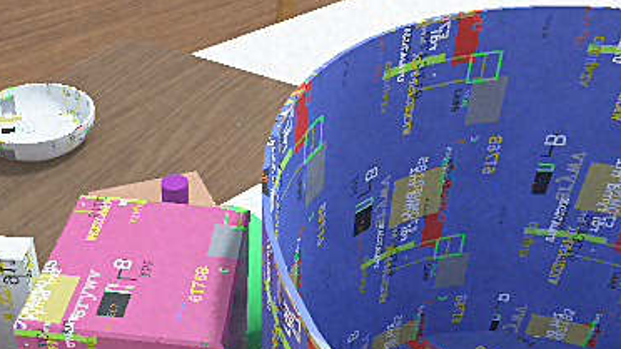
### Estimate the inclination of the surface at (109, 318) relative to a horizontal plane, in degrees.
0

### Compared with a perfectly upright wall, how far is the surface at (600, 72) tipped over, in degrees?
2

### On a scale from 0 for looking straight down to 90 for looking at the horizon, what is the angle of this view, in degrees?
55

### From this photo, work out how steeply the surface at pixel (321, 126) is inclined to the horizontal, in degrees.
88

